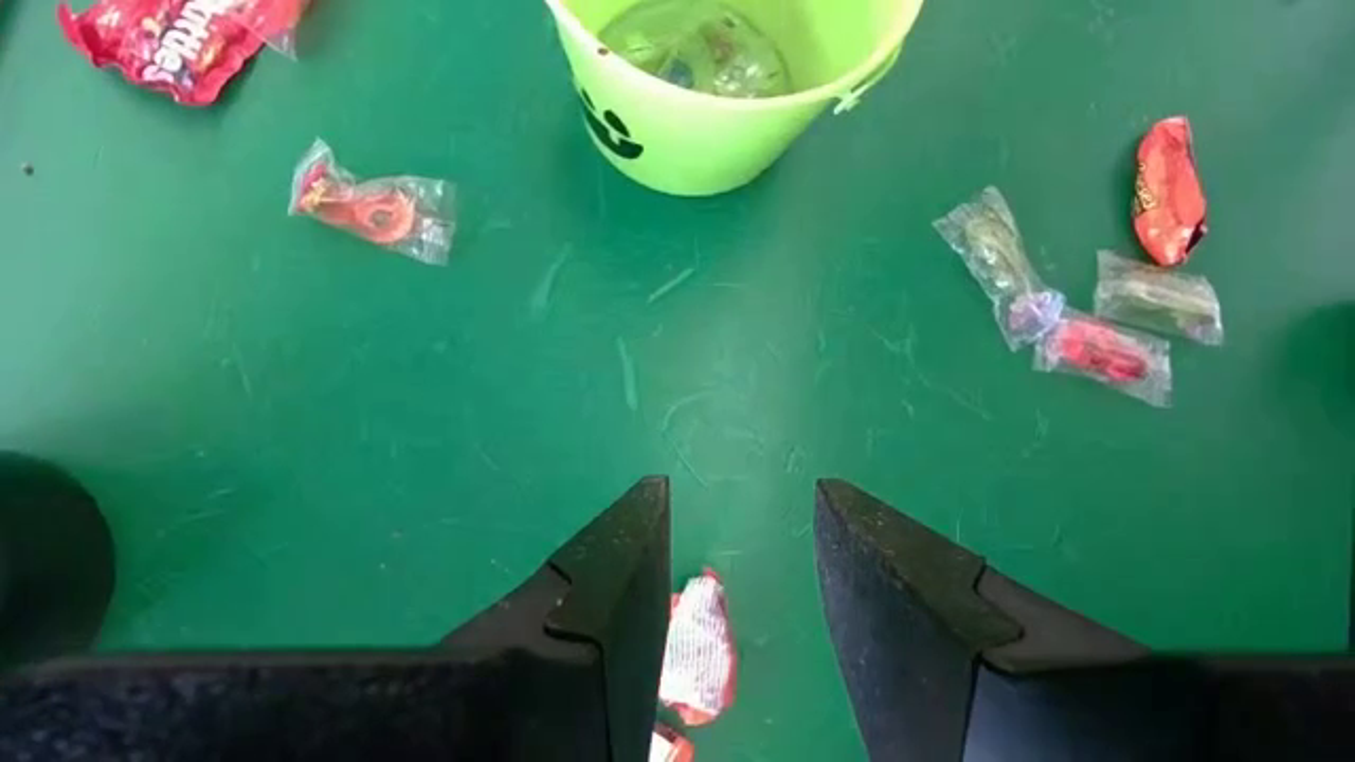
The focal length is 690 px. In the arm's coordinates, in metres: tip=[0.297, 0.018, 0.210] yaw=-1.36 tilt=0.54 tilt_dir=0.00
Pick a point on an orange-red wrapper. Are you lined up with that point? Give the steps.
Orange-red wrapper: pixel (1169, 191)
Where the gripper would land: (649, 510)
Error right in the image ≈ 0.273 m
Error up in the image ≈ 0.166 m
Image right, in the arm's axes = (cos(yaw), sin(yaw)) = (cos(-1.36), sin(-1.36)) = (0.209, -0.978)
Image up, in the arm's axes = (-sin(yaw), cos(yaw)) = (0.978, 0.209)
Move = error right × image right + error up × image up = 0.273 × (0.209, -0.978) + 0.166 × (0.978, 0.209) = (0.219, -0.232) m
Target = tip + move = (0.297, 0.018) + (0.219, -0.232) = (0.516, -0.214) m
Length of the move = √(0.219² + (-0.232)²) = 0.319 m
Lined up (within 0.02 m)? 0.319 ≥ 0.02, so no
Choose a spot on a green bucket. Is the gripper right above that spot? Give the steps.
Green bucket: pixel (693, 140)
Where the gripper would land: (649, 510)
Error right in the image ≈ 0.009 m
Error up in the image ≈ 0.138 m
Image right, in the arm's axes = (cos(yaw), sin(yaw)) = (cos(-1.36), sin(-1.36)) = (0.209, -0.978)
Image up, in the arm's axes = (-sin(yaw), cos(yaw)) = (0.978, 0.209)
Move = error right × image right + error up × image up = 0.009 × (0.209, -0.978) + 0.138 × (0.978, 0.209) = (0.137, 0.020) m
Target = tip + move = (0.297, 0.018) + (0.137, 0.020) = (0.434, 0.038) m
Length of the move = √(0.137² + 0.020²) = 0.138 m
Lined up (within 0.02 m)? 0.138 ≥ 0.02, so no
